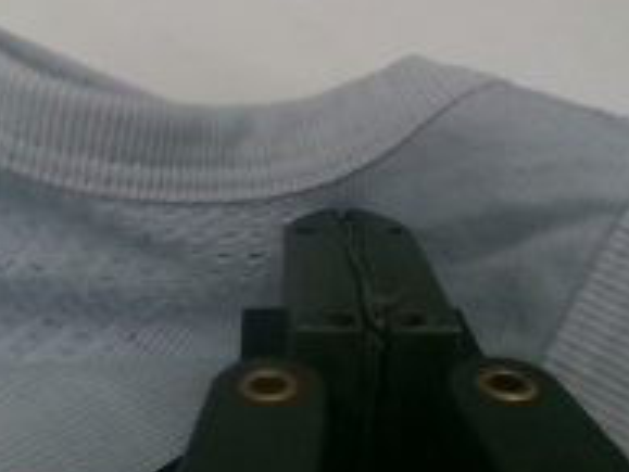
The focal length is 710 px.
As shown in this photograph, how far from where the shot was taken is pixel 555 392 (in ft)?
0.219

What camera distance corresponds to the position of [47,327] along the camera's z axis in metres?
0.090

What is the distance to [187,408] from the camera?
89 millimetres

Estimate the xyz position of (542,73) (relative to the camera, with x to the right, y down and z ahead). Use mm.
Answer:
(49, -35, 153)

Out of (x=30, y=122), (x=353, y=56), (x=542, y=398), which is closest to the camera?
(x=542, y=398)

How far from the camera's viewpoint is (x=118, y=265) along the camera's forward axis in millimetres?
92

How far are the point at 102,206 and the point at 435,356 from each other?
0.045 m

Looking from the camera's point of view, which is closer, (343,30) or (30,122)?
(30,122)

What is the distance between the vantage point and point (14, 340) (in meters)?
0.088

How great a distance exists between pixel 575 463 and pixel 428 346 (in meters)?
0.019

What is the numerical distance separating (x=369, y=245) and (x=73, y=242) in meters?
0.038

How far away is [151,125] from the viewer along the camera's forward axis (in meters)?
0.090

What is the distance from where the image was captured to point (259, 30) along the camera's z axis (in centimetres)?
14.4

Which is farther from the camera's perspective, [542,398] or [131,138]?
[131,138]

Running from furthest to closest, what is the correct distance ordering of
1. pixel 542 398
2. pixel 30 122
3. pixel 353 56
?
pixel 353 56 → pixel 30 122 → pixel 542 398

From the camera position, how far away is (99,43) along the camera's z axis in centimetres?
13.4

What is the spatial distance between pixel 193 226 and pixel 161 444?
1.08 inches

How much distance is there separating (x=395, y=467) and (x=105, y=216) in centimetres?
4.7

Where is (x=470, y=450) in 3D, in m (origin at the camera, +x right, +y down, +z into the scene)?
(0.014, 0.019, 0.063)

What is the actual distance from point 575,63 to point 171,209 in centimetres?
10.6

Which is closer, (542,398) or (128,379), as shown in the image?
(542,398)

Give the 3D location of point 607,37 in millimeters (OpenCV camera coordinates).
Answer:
(66, -45, 163)

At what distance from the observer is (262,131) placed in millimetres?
94
